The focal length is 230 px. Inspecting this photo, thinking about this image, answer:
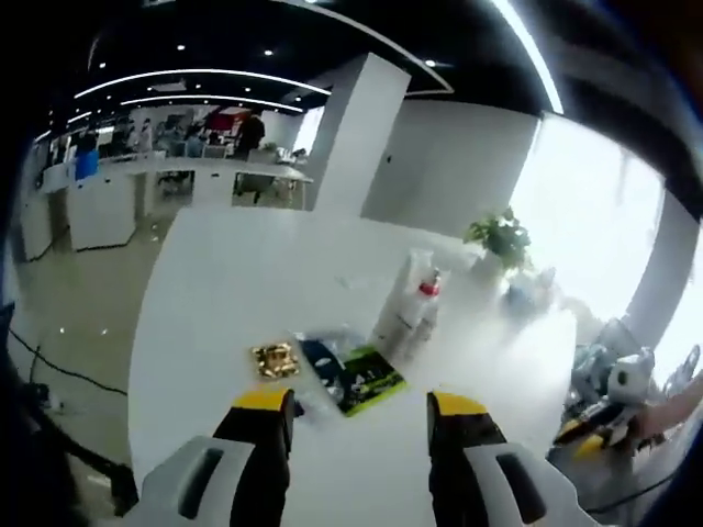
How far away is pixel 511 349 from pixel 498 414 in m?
0.269

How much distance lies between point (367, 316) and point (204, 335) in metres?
0.303

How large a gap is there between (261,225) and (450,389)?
0.709 meters

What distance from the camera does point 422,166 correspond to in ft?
9.094

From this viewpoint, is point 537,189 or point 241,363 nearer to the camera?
point 241,363

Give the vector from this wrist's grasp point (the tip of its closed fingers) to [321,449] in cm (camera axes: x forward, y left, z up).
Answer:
(8.9, 4.4, -13.3)

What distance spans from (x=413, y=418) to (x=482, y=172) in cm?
275.9

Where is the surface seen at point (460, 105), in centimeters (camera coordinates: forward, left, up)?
(217.0, -130.1, 239.3)

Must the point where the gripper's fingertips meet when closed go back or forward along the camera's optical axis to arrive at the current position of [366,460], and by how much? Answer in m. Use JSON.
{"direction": "forward", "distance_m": 0.090}

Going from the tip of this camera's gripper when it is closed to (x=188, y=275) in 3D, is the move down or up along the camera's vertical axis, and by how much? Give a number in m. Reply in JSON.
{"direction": "up", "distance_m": 0.075}

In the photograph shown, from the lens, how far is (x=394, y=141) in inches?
119.48

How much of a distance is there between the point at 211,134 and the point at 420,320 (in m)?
4.865

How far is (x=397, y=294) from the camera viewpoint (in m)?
0.332

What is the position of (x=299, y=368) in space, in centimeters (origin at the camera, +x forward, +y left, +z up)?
(30.4, 8.8, -11.4)

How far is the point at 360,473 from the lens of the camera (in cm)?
19.8

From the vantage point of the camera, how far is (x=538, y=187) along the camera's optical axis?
5.709 feet

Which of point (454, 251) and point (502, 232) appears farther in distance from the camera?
point (454, 251)

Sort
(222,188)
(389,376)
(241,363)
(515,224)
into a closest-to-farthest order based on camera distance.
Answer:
(241,363), (389,376), (515,224), (222,188)

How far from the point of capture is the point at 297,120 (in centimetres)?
469.2

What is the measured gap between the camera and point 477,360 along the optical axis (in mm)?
443

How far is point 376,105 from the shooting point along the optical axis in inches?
82.68

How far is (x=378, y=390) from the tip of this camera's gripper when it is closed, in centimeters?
21.3

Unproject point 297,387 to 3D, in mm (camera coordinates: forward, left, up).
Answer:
(278, 86, -132)

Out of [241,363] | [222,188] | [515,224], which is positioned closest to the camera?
[241,363]

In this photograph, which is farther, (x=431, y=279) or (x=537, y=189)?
(x=537, y=189)

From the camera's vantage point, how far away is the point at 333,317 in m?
0.426

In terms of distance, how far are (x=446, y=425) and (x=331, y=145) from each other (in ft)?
9.011
